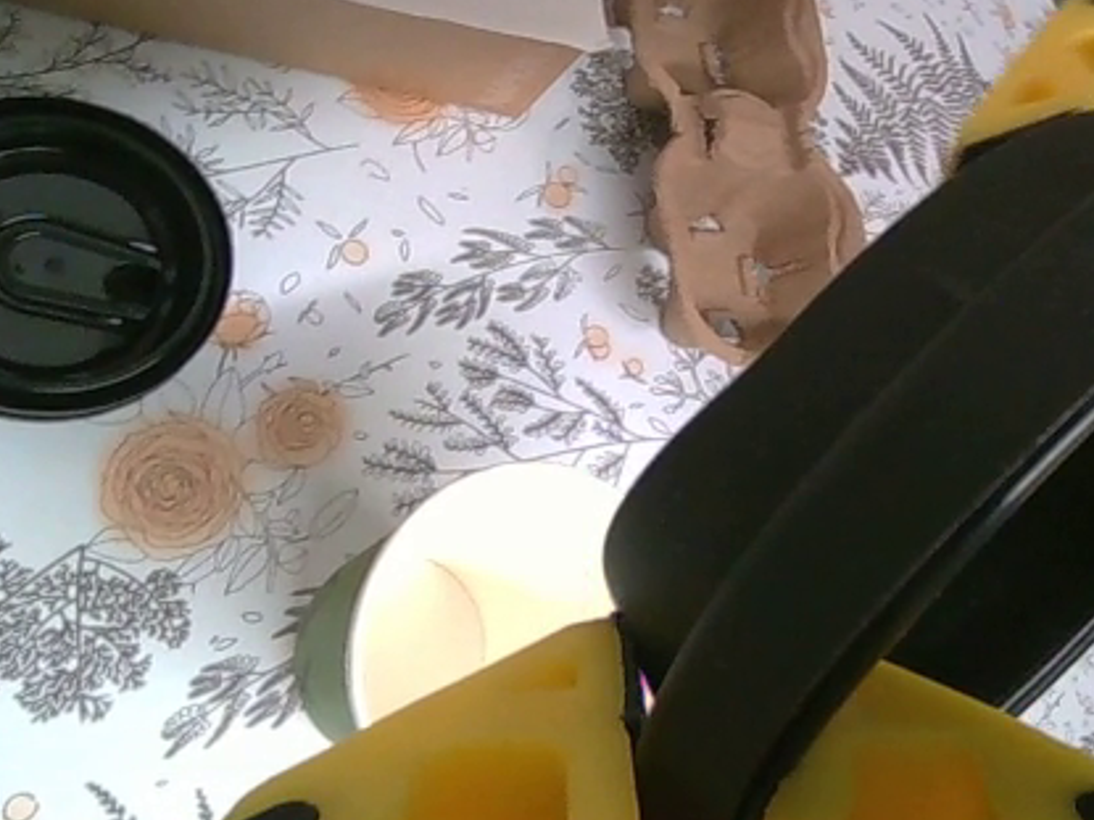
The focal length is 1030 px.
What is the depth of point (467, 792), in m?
0.072
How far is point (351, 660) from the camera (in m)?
0.223
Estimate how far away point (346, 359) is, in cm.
35.2
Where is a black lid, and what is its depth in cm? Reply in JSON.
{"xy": [43, 254], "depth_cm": 29.2}
